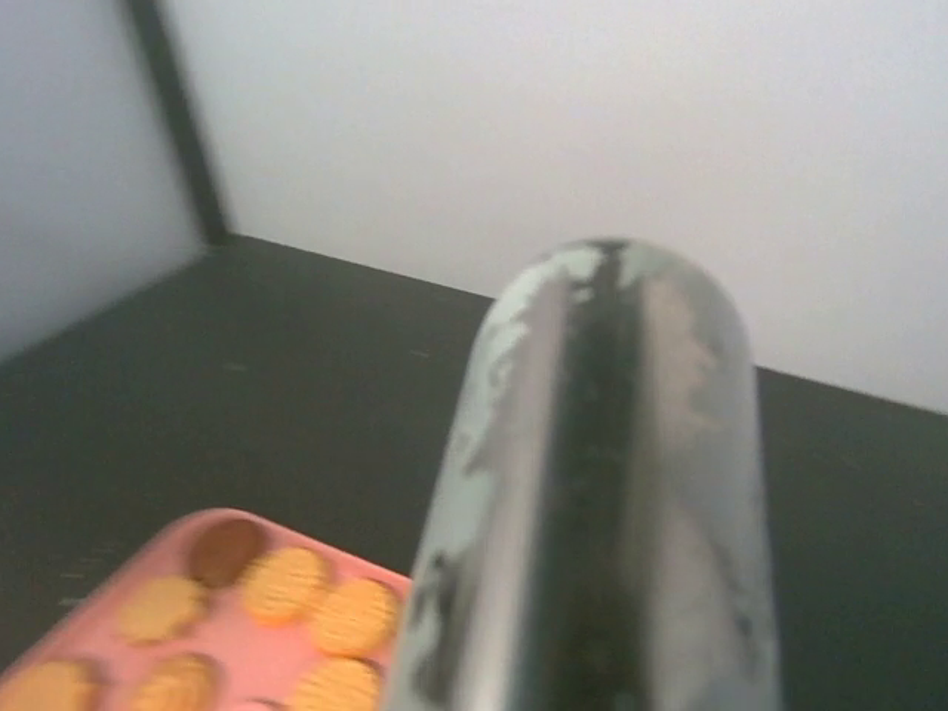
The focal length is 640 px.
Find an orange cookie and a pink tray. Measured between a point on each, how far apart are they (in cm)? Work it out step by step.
Orange cookie: pixel (354, 618), depth ≈ 35.2 cm
Pink tray: pixel (262, 655), depth ≈ 34.4 cm
Difference across the image ≈ 5.1 cm
Depth difference = 35.2 − 34.4 = 0.8 cm
Straight-line distance = √(difference across the image² + depth difference²) = √(5.1² + 0.8²) = 5.2 cm
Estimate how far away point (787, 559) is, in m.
0.400
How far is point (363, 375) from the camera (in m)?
0.547
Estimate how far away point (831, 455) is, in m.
0.474
